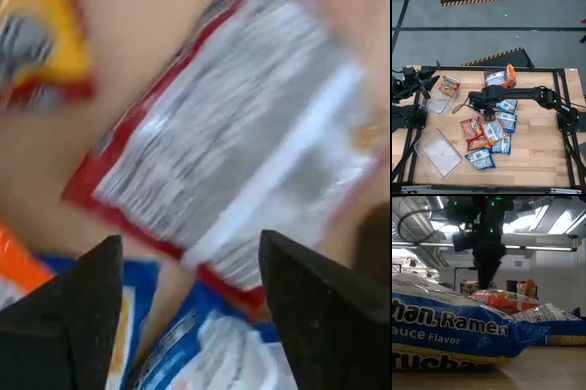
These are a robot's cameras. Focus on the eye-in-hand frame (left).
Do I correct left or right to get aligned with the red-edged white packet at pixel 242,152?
right

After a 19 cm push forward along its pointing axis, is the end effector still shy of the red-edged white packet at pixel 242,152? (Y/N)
N

